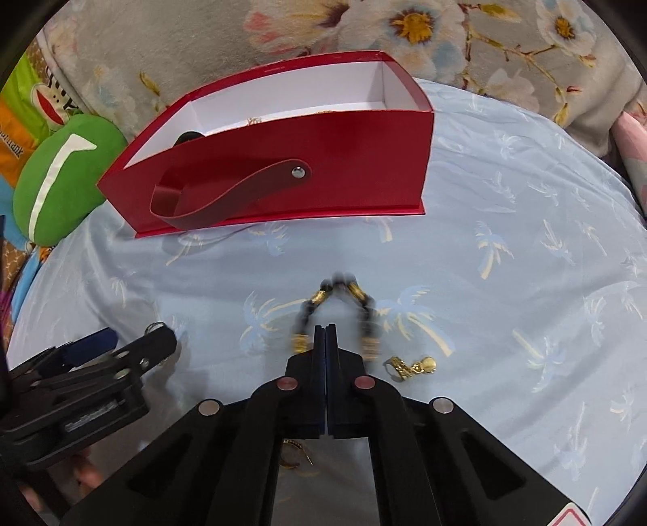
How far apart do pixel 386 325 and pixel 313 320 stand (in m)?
0.044

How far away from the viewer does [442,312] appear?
0.465 ft

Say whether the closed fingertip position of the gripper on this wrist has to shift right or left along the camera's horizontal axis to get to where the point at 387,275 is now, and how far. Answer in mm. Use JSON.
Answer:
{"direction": "right", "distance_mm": 41}

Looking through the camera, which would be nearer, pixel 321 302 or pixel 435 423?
pixel 435 423

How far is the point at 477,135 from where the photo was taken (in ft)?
0.828

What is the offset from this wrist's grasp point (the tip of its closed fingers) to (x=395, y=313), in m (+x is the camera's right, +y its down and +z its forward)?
(0.042, -0.012, 0.017)

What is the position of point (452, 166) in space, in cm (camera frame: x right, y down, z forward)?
(14.1, -11.7, 23.4)

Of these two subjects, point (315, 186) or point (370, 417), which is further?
point (315, 186)

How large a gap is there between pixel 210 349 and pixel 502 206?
0.275m

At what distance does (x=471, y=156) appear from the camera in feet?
0.803

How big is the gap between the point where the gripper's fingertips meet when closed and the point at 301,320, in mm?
28

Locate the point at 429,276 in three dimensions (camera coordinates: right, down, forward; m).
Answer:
(0.070, 0.003, 0.159)

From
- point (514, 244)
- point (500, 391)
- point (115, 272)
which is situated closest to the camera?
point (500, 391)

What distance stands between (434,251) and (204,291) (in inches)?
6.85

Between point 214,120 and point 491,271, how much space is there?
0.448 metres

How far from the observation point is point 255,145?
15.2cm

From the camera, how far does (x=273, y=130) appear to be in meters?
0.142

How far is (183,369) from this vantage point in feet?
0.450

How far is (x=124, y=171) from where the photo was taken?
0.162 metres

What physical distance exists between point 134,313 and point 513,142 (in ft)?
1.588

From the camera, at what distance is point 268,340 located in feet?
0.478

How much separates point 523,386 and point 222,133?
25.1 cm

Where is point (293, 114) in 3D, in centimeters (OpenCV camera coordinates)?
(-4.7, -24.0, 32.7)

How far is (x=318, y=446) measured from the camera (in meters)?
0.104

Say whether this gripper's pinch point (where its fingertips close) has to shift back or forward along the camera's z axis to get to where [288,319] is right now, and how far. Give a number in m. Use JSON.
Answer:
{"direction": "forward", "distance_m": 0.024}

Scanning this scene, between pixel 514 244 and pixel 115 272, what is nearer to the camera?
pixel 514 244

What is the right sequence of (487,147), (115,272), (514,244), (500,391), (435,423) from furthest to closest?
(487,147) > (115,272) > (514,244) > (500,391) > (435,423)
